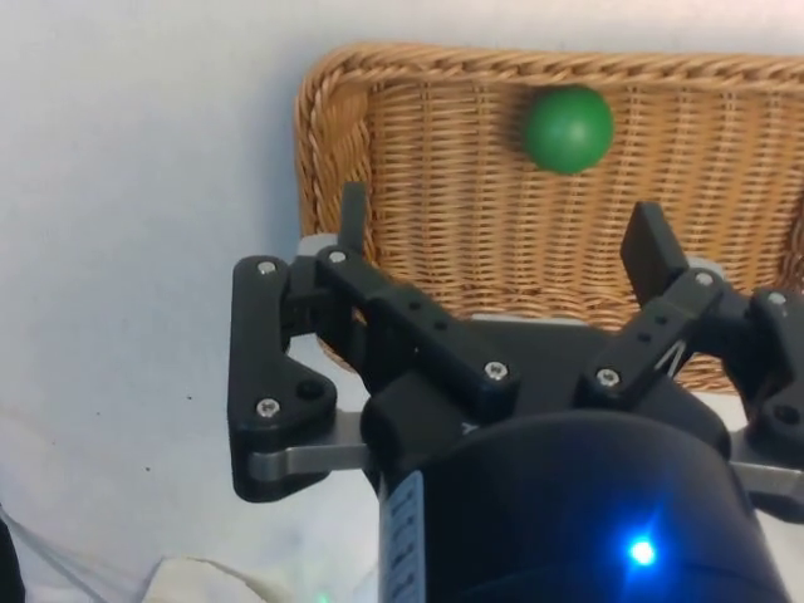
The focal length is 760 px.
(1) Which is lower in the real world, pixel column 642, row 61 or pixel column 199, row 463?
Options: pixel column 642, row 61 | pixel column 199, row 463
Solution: pixel column 199, row 463
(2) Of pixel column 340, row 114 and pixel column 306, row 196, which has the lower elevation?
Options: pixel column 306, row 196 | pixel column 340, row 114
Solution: pixel column 340, row 114
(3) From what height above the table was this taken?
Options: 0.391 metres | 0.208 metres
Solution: 0.391 metres
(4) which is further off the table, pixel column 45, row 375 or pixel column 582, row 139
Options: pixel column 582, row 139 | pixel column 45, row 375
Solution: pixel column 582, row 139
